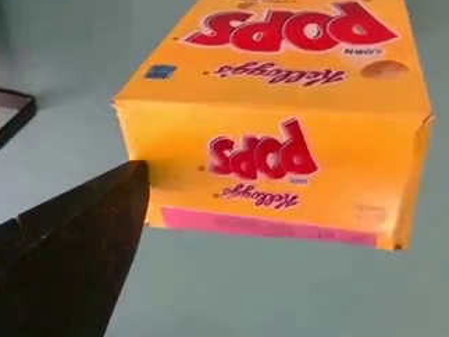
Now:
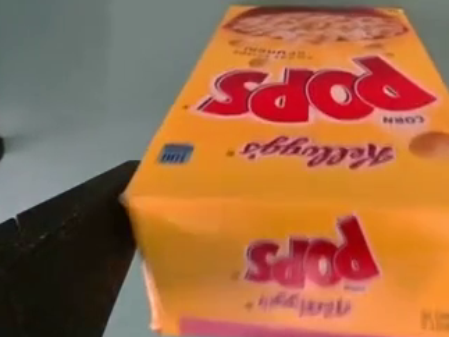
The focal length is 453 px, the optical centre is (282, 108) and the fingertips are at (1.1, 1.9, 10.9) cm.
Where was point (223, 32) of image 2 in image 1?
out of view
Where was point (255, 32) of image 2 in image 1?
out of view
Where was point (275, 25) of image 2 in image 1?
out of view
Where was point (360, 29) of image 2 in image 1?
out of view
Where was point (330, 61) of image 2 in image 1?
[310, 5]
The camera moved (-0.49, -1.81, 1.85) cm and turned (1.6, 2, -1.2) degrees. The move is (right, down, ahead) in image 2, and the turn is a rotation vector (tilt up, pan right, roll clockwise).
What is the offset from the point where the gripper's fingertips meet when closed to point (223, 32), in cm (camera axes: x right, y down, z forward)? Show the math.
Same point in image 1: out of view, so can't triangulate
Depth ≈ 16.2 cm
Right of the camera = (x − centre x) × depth / focal length = (223 − 282) × 16.2 / 453 = -2.1 cm
Down from the camera = (y − centre y) × depth / focal length = (32 − 108) × 16.2 / 453 = -2.7 cm
Offset = (right, down, depth) − fingertips = (-2.1, -2.7, 16.2) − (1.1, 1.9, 10.9) = (-3.2, -4.6, 5.3) cm
Between the fingers? no
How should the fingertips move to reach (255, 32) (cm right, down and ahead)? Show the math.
Same point in image 1: out of view, so can't triangulate
Depth ≈ 16.2 cm
Right of the camera = (x − centre x) × depth / focal length = (255 − 282) × 16.2 / 453 = -1.0 cm
Down from the camera = (y − centre y) × depth / focal length = (32 − 108) × 16.2 / 453 = -2.7 cm
Offset = (right, down, depth) − fingertips = (-1.0, -2.7, 16.2) − (1.1, 1.9, 10.9) = (-2.1, -4.6, 5.3) cm
Between the fingers? no
